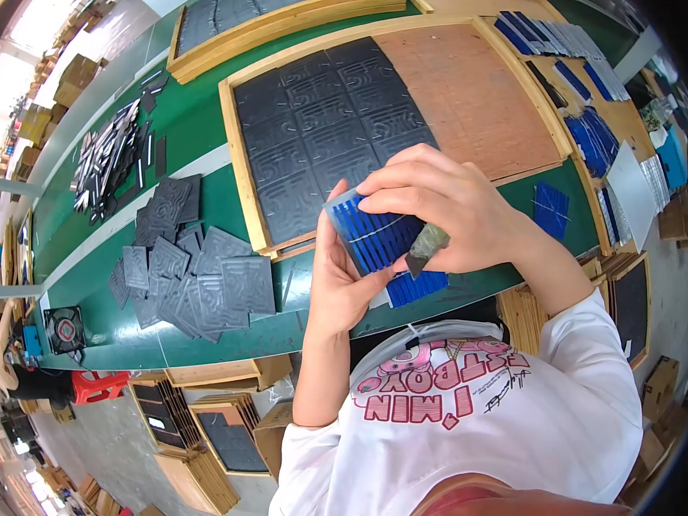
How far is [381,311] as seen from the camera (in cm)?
33.3

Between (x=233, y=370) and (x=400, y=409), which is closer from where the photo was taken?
(x=400, y=409)

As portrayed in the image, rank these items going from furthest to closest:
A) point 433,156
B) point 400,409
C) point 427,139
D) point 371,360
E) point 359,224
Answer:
point 371,360 > point 427,139 > point 400,409 > point 359,224 > point 433,156

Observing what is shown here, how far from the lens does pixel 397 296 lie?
30.9 centimetres

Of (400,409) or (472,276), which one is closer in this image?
(400,409)

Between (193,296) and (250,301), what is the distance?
99mm

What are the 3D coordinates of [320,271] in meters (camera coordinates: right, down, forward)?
(-0.022, 0.013, 0.253)

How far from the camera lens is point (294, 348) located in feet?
1.147

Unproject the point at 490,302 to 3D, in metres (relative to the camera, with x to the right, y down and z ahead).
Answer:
(0.286, 0.085, 0.453)

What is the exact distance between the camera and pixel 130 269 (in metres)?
0.372

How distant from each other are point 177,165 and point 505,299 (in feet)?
3.537

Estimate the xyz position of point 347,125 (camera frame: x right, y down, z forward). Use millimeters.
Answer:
(8, -171, 313)

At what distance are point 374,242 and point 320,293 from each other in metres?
0.072

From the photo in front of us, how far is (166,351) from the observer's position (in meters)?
0.376

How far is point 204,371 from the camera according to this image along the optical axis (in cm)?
85.3

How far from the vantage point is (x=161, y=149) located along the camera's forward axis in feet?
1.290

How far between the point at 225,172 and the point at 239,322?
0.227 meters

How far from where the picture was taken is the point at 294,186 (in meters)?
0.320

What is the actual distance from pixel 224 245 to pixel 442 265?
293 mm

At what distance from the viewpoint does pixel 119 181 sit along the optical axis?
39.1 cm

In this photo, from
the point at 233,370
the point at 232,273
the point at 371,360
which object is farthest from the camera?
the point at 233,370

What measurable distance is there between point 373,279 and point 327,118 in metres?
0.222
